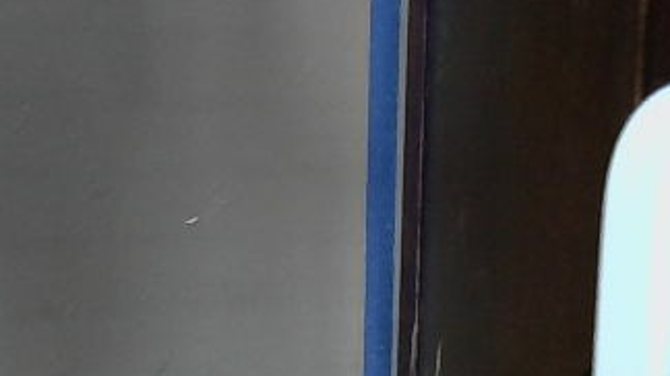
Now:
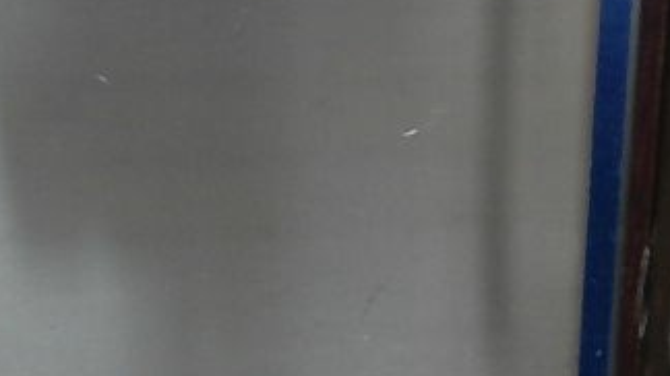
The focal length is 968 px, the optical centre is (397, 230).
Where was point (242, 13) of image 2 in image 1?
[25, 108]
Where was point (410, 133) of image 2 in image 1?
[191, 220]
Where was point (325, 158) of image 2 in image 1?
[108, 244]
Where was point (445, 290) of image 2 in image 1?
[229, 368]
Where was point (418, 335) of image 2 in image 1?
out of view
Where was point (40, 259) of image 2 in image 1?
out of view
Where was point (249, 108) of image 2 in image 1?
[31, 197]
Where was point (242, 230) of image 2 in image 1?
[25, 314]
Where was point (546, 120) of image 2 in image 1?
[322, 209]
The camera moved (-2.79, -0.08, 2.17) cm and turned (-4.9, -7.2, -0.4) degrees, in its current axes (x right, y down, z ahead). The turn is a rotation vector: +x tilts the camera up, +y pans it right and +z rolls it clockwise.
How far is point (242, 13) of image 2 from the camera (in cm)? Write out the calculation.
In image 1: (25, 108)
Lens distortion: small
Without the rotation = (25, 108) rotated by (4.9, 7.2, 0.4) degrees = (156, 27)
Parallax in x = 156 - 242 = -86 px
Pixels from centre = 156 - 397 = -241 px
Depth = (focal length * move right - pixels from centre * move ahead) / parallax = (968 * (-2.79) - (-241) * 2.17) / (-86) = (-2700.72 - (-522.97)) / (-86) = -2177.75 / (-86) = 25.3 cm
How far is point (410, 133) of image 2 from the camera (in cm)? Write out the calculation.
In image 1: (191, 220)
Lens distortion: small
Without the rotation = (191, 220) rotated by (4.9, 7.2, 0.4) degrees = (315, 137)
Parallax in x = 315 - 410 = -95 px
Pixels from centre = 315 - 397 = -82 px
Depth = (focal length * move right - pixels from centre * move ahead) / parallax = (968 * (-2.79) - (-82) * 2.17) / (-95) = (-2700.72 - (-177.94)) / (-95) = -2522.78 / (-95) = 26.6 cm
